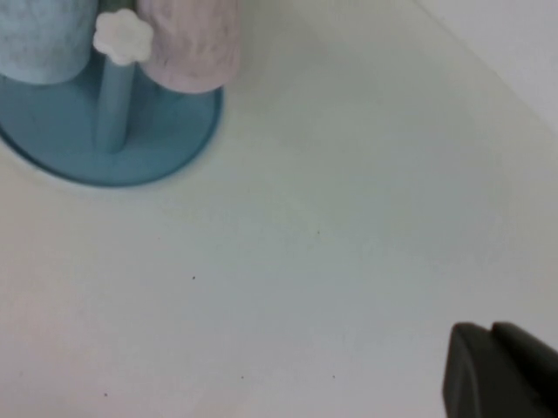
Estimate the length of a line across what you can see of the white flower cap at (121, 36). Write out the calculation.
True size ≈ 3.0 cm
Opposite edges: (95, 33), (152, 40)
Apparent size = √((152 − 95)² + (40 − 33)²) = 57 px
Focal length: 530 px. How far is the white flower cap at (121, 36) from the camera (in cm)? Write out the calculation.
Distance = focal length × true size / apparent size = 530 × 3.0 / 57 = 27.9 cm
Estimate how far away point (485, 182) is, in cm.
54.6
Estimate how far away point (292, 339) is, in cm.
42.8
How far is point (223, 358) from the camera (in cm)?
40.4
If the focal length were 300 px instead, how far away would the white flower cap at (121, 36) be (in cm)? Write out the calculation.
Distance = focal length × true size / apparent size = 300 × 3.0 / 57 = 15.8 cm
